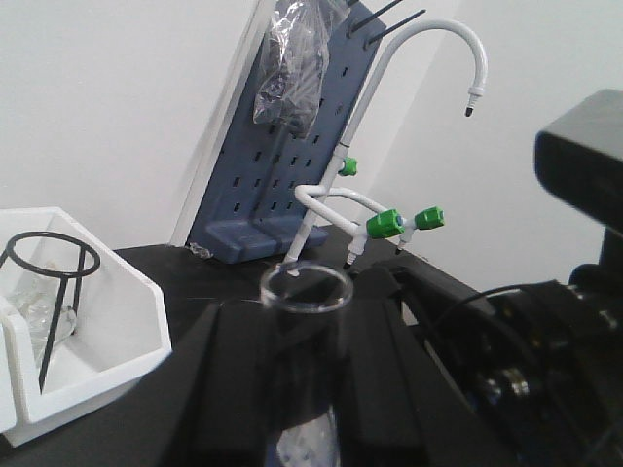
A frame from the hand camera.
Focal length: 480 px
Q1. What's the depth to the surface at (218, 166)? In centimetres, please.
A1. Estimated at 84.2 cm.

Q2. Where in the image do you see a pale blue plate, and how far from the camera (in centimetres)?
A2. I don't see any pale blue plate in this image.

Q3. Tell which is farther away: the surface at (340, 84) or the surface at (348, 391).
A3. The surface at (340, 84), I'd say.

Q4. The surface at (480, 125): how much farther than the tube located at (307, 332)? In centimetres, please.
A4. Something like 119.5 cm.

